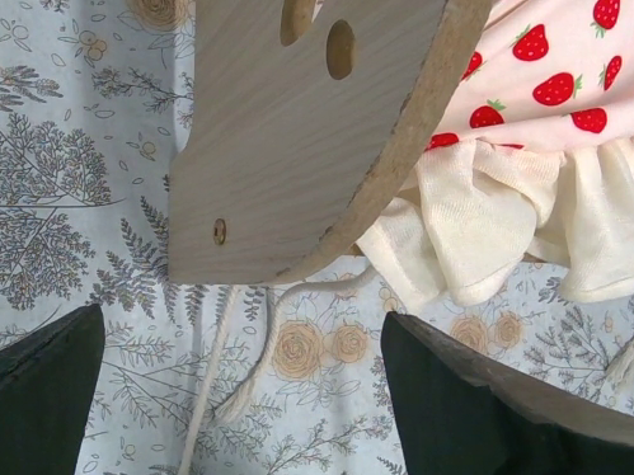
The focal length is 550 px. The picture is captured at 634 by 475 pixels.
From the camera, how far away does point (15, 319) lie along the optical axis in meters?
0.278

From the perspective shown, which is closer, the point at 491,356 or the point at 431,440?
the point at 431,440

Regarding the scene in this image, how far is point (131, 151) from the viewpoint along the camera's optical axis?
317 millimetres

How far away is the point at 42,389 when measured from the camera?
0.099m

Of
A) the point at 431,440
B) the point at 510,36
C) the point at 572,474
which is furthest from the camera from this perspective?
the point at 510,36

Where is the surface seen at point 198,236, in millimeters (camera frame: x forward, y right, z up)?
(267, -59, 0)

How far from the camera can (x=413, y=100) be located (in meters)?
0.129

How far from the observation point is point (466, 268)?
251 mm

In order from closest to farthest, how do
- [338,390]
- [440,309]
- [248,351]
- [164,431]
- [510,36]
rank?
1. [510,36]
2. [164,431]
3. [248,351]
4. [338,390]
5. [440,309]

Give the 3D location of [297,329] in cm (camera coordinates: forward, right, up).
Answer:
(36.2, -1.4, -6.1)

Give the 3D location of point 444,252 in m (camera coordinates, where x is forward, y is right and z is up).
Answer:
(0.247, 0.055, -0.007)

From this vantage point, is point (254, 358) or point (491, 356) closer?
point (254, 358)

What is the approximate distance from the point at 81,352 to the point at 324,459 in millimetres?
277

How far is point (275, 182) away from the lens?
7.53 inches

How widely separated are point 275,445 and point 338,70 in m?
0.265

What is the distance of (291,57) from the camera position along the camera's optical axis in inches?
7.24

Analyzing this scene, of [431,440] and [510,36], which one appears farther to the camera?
[510,36]

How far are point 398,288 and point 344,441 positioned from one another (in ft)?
0.564

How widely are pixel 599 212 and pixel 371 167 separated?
0.177 meters

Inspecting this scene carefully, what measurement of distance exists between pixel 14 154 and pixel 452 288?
0.786ft

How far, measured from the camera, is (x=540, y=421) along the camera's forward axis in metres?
0.077

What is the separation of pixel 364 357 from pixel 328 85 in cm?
26.0

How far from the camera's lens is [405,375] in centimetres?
13.0
